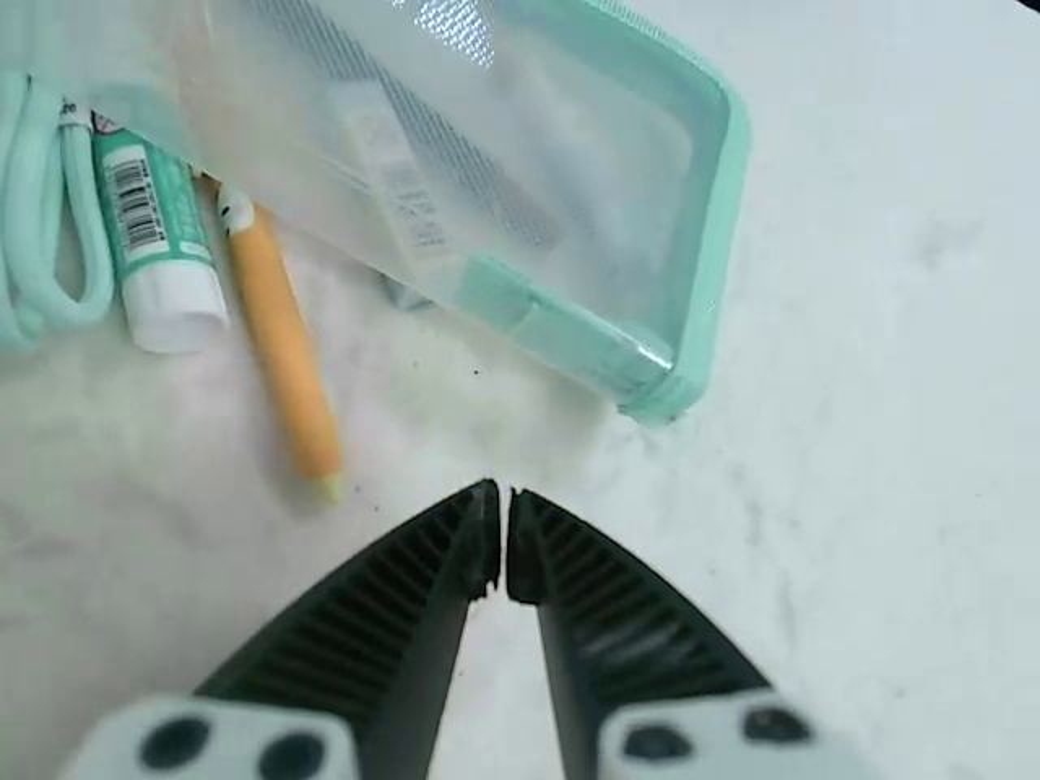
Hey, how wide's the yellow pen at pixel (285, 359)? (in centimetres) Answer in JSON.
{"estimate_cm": 1.2}
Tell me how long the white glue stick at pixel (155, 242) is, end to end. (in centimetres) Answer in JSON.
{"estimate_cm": 4.8}
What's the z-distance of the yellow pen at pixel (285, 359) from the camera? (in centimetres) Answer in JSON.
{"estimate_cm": 16.3}
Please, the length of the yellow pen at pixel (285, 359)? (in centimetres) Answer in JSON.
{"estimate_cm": 6.5}
